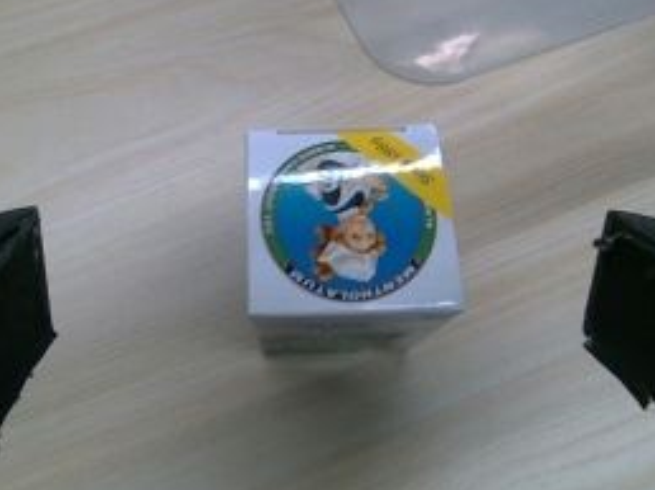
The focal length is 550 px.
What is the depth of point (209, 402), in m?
0.170
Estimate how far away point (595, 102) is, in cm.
20.3
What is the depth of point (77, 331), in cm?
18.1
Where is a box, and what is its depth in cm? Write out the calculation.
Location: (354, 270)
Edges: (250, 242), (453, 236)
Span in the image = √((453 − 250)² + (242 − 236)²) = 203 px
Physical span ≈ 4.4 cm
Depth = focal length × physical span / span in the image = 550 × 4.4 / 203 = 11.9 cm
